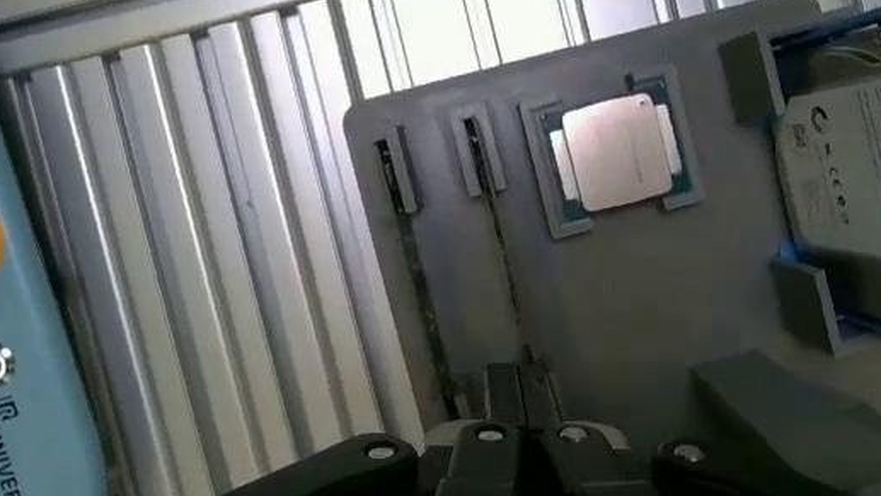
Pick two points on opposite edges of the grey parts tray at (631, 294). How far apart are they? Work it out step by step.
True span ≈ 16.9 cm
Edges: (396, 313), (785, 224)
Span in the image = √((785 - 396)² + (313 - 224)²) = 399 px
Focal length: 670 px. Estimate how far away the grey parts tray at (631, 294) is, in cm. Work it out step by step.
Depth = focal length · true span / span in the image = 670 · 16.9 / 399 = 28.4 cm
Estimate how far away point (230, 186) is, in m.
0.29
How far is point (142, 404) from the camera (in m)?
0.29
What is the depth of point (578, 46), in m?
0.28
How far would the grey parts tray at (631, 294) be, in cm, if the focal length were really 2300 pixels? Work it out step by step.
Depth = focal length · true span / span in the image = 2300 · 16.9 / 399 = 97.4 cm
